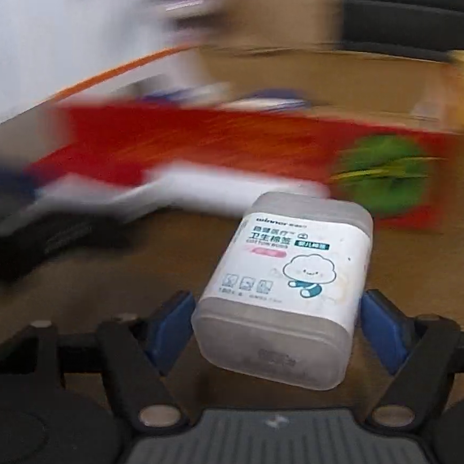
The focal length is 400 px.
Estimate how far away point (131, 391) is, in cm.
6.2
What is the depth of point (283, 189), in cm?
24.9
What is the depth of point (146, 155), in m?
0.28
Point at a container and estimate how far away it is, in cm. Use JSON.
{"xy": [275, 313], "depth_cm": 11.1}
